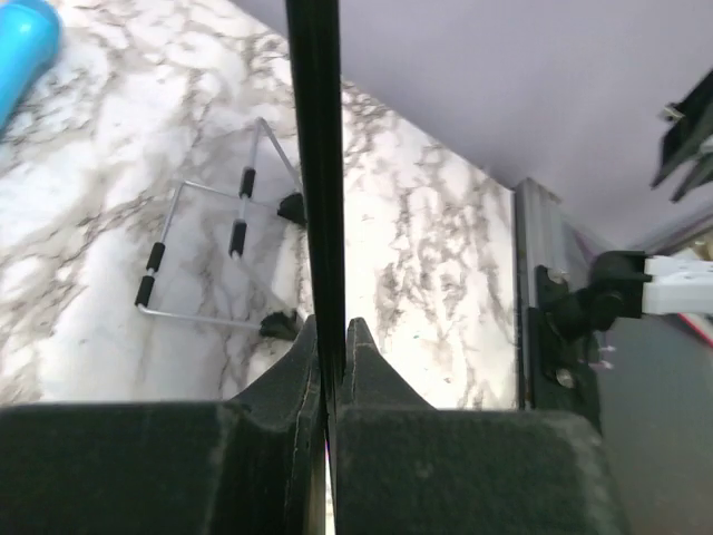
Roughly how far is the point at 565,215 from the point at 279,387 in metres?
0.874

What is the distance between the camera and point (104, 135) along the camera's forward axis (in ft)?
1.378

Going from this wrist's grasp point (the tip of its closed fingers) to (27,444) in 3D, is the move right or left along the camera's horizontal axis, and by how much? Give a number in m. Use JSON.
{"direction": "left", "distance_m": 0.018}

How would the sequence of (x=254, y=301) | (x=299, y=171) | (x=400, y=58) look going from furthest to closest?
(x=400, y=58) → (x=299, y=171) → (x=254, y=301)

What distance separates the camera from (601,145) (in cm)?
73.7

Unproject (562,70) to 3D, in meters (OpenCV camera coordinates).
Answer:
(0.308, -0.307, 0.656)

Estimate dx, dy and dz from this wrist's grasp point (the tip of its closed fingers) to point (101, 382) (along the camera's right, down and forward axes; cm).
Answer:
(-18.6, 6.4, 17.4)

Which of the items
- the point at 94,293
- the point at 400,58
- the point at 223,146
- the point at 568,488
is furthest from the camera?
the point at 400,58

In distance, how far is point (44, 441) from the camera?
0.031 metres

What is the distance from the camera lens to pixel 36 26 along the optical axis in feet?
1.276

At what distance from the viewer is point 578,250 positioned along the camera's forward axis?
2.643 feet

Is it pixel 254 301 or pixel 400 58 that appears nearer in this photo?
pixel 254 301

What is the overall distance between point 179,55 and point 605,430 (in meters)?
0.741

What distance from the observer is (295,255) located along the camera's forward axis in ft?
1.548

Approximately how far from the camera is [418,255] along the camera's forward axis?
573mm

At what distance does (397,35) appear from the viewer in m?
0.663

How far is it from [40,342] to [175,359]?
0.309ft

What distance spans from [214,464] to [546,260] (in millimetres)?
766

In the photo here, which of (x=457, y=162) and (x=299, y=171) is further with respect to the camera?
(x=457, y=162)

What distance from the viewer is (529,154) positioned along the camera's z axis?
0.782 metres

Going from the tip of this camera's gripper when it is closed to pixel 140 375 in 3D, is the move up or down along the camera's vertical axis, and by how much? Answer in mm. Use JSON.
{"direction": "down", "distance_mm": 61}

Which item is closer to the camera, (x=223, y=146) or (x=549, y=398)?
(x=223, y=146)

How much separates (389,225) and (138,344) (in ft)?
1.090

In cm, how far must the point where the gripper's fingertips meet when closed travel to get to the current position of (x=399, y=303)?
37.1

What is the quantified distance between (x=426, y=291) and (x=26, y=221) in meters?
0.411

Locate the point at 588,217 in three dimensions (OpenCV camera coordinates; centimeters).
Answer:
(45.4, -10.9, 85.8)

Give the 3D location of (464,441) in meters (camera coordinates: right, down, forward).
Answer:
(0.007, 0.012, 0.031)
